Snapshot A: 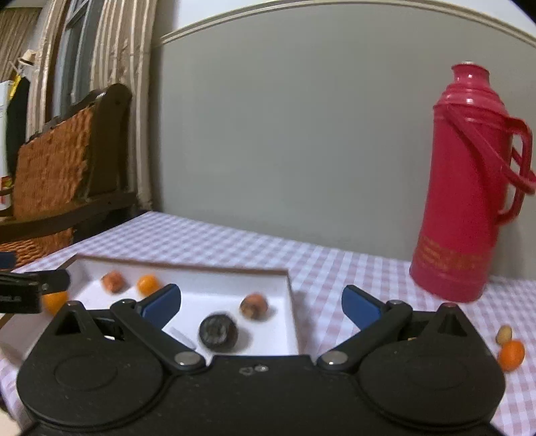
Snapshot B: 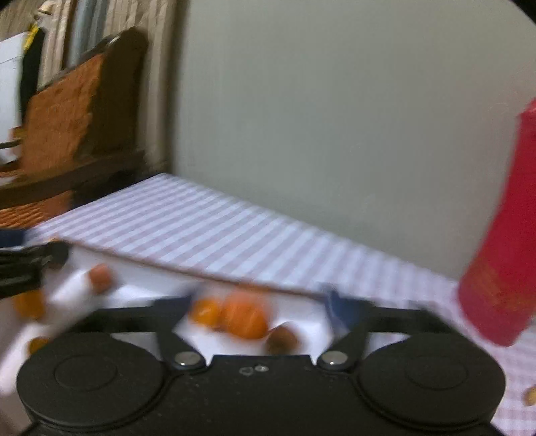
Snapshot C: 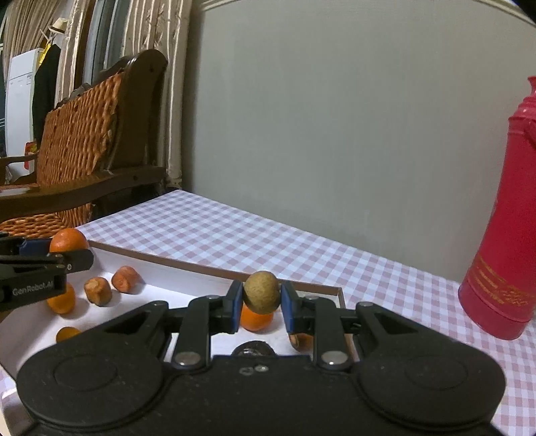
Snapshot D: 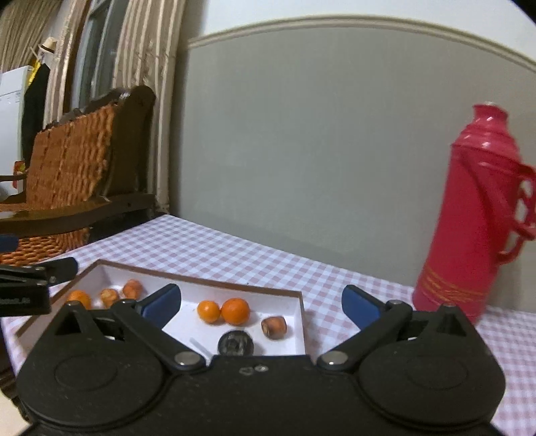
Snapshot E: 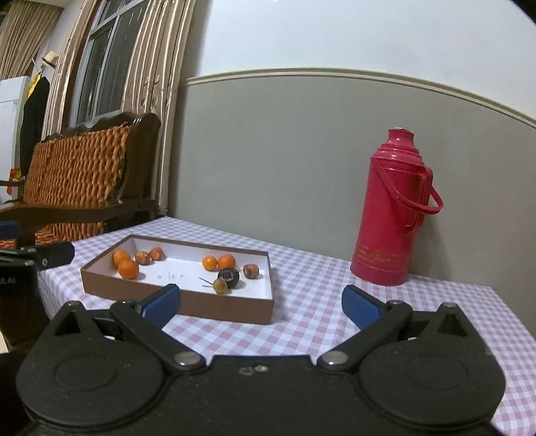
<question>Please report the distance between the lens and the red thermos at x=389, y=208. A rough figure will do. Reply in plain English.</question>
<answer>The red thermos at x=389, y=208 lies at roughly 20 inches from the camera.</answer>
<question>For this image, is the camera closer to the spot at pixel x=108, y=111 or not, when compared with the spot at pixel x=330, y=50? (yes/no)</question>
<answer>no</answer>
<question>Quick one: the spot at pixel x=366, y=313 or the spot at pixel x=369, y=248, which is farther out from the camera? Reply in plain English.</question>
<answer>Between the spot at pixel x=366, y=313 and the spot at pixel x=369, y=248, the one that lies farther from the camera is the spot at pixel x=369, y=248.</answer>
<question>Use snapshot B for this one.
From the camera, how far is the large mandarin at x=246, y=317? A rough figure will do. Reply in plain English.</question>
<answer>The camera sees the large mandarin at x=246, y=317 at a depth of 8 inches.</answer>
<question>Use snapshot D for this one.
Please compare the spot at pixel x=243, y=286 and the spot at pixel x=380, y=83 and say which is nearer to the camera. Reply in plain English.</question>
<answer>In the comparison between the spot at pixel x=243, y=286 and the spot at pixel x=380, y=83, the closer to the camera is the spot at pixel x=243, y=286.</answer>
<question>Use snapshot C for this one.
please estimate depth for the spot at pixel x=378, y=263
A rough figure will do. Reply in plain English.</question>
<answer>The spot at pixel x=378, y=263 lies at roughly 15 inches from the camera.</answer>
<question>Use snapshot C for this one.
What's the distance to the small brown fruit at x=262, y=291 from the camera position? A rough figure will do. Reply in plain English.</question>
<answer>The camera sees the small brown fruit at x=262, y=291 at a depth of 5 inches.</answer>
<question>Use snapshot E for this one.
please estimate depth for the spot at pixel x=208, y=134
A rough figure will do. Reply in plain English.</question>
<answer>The picture puts the spot at pixel x=208, y=134 at a depth of 33 inches.</answer>
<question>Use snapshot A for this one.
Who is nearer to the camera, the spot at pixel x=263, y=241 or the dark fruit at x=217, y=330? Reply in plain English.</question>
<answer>Weighing the spot at pixel x=263, y=241 against the dark fruit at x=217, y=330 for camera distance, the nearer is the dark fruit at x=217, y=330.</answer>
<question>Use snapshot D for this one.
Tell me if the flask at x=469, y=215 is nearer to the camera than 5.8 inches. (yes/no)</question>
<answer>no</answer>
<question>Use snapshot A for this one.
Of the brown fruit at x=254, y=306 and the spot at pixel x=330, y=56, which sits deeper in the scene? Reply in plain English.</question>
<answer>Of the brown fruit at x=254, y=306 and the spot at pixel x=330, y=56, the one sitting further away is the spot at pixel x=330, y=56.</answer>
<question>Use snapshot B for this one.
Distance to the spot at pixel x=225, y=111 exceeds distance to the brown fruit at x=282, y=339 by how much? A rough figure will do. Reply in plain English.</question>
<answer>The extra depth of the spot at pixel x=225, y=111 over the brown fruit at x=282, y=339 is 12 inches.</answer>
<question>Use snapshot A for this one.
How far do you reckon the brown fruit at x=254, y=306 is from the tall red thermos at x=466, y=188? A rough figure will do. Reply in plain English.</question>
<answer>Taking depth into account, the brown fruit at x=254, y=306 and the tall red thermos at x=466, y=188 are 12 inches apart.</answer>
